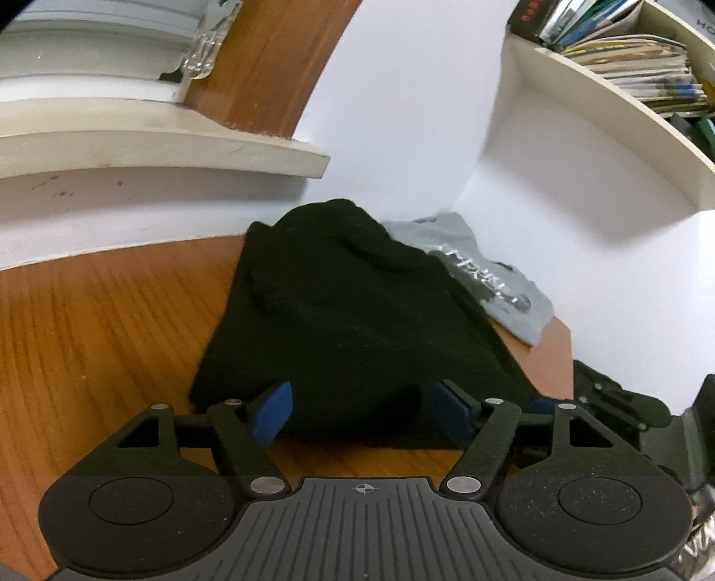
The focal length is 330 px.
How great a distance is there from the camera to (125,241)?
0.224 meters

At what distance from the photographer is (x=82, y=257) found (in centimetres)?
19.1

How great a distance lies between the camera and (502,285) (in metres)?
0.596

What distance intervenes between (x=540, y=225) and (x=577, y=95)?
31.6cm

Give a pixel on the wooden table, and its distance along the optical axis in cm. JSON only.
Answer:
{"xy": [90, 335], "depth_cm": 15.2}

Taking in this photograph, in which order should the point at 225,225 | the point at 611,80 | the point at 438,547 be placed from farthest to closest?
the point at 611,80 > the point at 225,225 > the point at 438,547

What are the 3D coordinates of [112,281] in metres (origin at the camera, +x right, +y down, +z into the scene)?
(-0.184, -0.018, 0.194)

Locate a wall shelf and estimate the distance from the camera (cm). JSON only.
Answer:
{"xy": [603, 107], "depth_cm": 43.5}

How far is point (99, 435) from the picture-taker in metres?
0.116

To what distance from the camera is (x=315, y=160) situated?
0.963 ft

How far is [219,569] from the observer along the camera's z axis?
0.113 ft

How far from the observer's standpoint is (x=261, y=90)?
0.729 feet

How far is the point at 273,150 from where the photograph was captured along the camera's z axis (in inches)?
9.80

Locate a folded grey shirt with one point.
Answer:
(491, 272)

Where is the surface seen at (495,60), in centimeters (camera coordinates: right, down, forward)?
(23.7, -44.6, 45.4)

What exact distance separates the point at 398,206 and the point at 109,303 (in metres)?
0.476

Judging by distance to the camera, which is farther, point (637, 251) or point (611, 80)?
point (637, 251)

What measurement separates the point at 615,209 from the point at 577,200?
0.095 m

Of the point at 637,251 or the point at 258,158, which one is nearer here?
the point at 258,158

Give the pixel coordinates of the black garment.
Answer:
[349,313]

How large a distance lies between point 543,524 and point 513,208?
78.0cm
